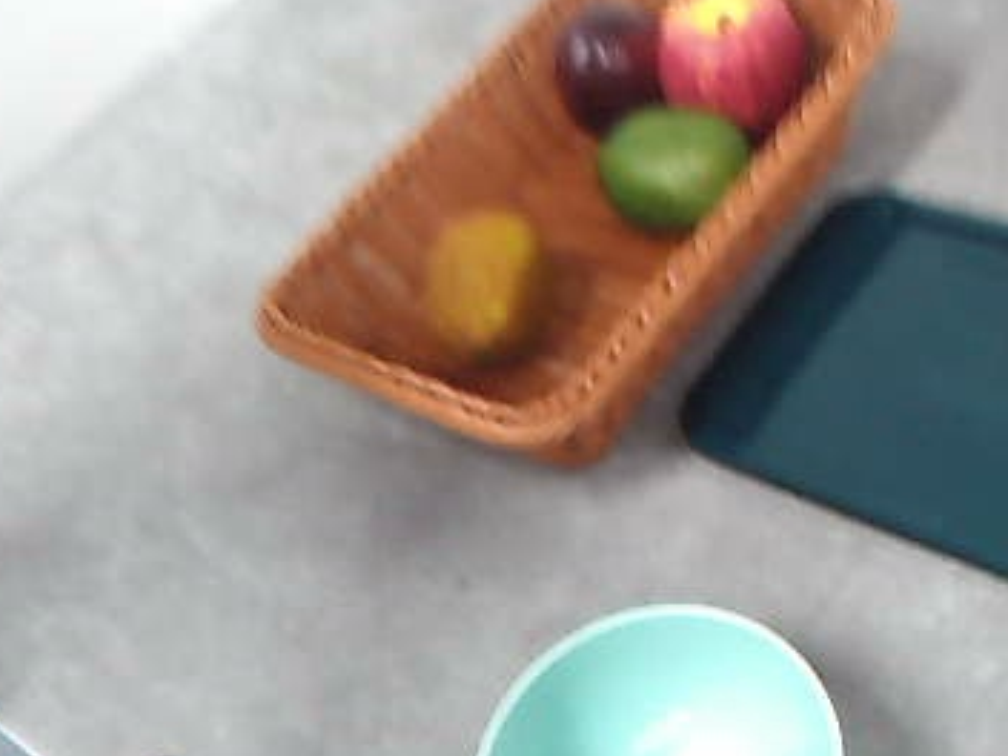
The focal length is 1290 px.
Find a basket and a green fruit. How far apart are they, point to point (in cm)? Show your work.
Basket: at (502, 147), depth ≈ 65.2 cm
Green fruit: at (674, 161), depth ≈ 57.4 cm
Difference across the image ≈ 9.0 cm
Depth difference = 65.2 − 57.4 = 7.8 cm
Straight-line distance = √(difference across the image² + depth difference²) = √(9.0² + 7.8²) = 11.9 cm
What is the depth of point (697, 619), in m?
0.435
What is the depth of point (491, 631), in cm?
51.9
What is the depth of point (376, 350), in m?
0.615
